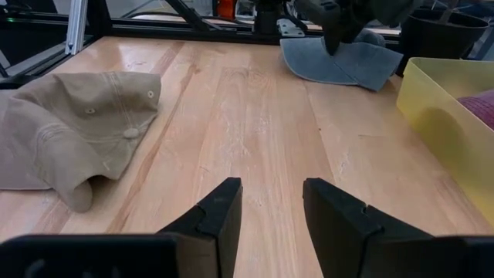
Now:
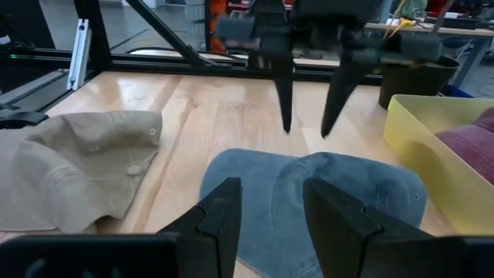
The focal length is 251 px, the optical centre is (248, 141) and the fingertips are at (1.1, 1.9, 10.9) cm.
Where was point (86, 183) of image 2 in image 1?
[77, 142]
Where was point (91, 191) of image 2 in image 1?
[82, 149]
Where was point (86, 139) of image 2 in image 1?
[81, 100]
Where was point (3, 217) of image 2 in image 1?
[1, 176]
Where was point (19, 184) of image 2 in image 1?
[10, 142]
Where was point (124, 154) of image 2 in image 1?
[121, 117]
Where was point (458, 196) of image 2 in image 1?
[476, 163]
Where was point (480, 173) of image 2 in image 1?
out of view
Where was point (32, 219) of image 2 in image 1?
[26, 179]
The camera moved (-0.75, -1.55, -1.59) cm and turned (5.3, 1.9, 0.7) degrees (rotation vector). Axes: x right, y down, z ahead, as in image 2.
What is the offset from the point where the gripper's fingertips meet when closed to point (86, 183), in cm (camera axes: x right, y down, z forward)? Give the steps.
Match in image 1: (77, 142)
Lens distortion: small
With the camera's turn undone = (77, 142) rotated by (-5.3, -1.9, -0.7) degrees = (64, 168)
Parallax in x = 64 - 86 = -22 px
Pixels from centre = 64 - 248 = -184 px
Depth = (focal length · move right - pixels from centre · move ahead) / parallax = (251 · (-0.75) - (-184) · (-1.59)) / (-22) = (-188.25 - 292.56) / (-22) = -480.81 / (-22) = 21.9 cm
Right of the camera ≈ -14.4 cm
Down from the camera ≈ 3.7 cm
Offset = (right, down, depth) - fingertips = (-14.4, 3.7, 21.9) - (1.1, 1.9, 10.9) = (-15.5, 1.8, 11.0) cm
Is that point where the fingertips would close? no
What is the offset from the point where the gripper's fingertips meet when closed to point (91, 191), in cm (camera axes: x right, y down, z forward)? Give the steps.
Match in image 1: (82, 149)
Lens distortion: small
With the camera's turn undone = (82, 149) rotated by (-5.3, -1.9, -0.7) degrees = (69, 175)
Parallax in x = 69 - 91 = -22 px
Pixels from centre = 69 - 248 = -179 px
Depth = (focal length · move right - pixels from centre · move ahead) / parallax = (251 · (-0.75) - (-179) · (-1.59)) / (-22) = (-188.25 - 284.61) / (-22) = -472.86 / (-22) = 21.5 cm
Right of the camera ≈ -13.7 cm
Down from the camera ≈ 4.3 cm
Offset = (right, down, depth) - fingertips = (-13.7, 4.3, 21.5) - (1.1, 1.9, 10.9) = (-14.8, 2.4, 10.6) cm
Is that point where the fingertips would close? no
